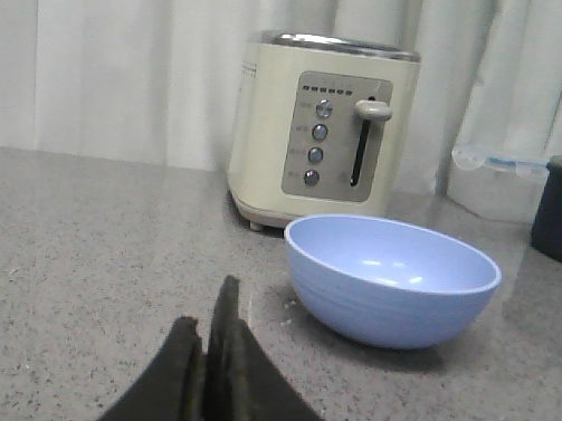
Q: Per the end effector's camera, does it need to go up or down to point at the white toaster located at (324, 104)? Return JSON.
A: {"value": "up"}
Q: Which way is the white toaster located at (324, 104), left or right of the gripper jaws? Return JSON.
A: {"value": "right"}
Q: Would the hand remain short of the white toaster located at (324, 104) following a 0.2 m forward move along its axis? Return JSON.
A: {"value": true}
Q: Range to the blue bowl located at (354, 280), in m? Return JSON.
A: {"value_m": 0.306}
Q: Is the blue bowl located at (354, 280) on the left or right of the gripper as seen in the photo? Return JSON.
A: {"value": "right"}
